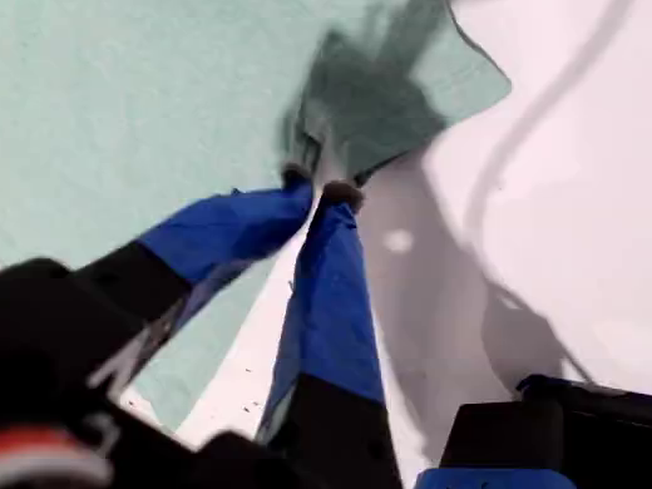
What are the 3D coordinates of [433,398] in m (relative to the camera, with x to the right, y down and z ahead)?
(0.052, 0.075, 0.303)

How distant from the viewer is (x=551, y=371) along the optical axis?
0.898ft

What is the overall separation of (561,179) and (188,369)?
237 millimetres

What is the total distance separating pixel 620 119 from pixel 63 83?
272 mm

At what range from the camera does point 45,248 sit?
37.6 centimetres

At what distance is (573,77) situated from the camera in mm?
237

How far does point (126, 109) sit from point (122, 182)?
0.041 metres

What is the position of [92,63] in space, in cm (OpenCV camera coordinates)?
(-12.1, -9.4, 31.6)

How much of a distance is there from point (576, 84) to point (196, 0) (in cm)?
16.7

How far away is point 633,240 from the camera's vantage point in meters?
0.245

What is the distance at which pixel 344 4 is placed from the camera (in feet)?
0.823

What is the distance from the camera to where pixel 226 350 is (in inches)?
13.92

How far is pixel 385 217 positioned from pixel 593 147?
0.090 m

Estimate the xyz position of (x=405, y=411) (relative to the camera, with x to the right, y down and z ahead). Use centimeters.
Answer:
(4.0, 8.5, 31.3)

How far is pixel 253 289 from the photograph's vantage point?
0.334m

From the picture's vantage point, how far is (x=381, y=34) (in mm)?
248

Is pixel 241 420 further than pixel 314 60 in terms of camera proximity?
Yes

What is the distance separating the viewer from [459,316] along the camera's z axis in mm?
283

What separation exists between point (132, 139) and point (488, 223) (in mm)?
187

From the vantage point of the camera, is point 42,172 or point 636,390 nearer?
point 636,390
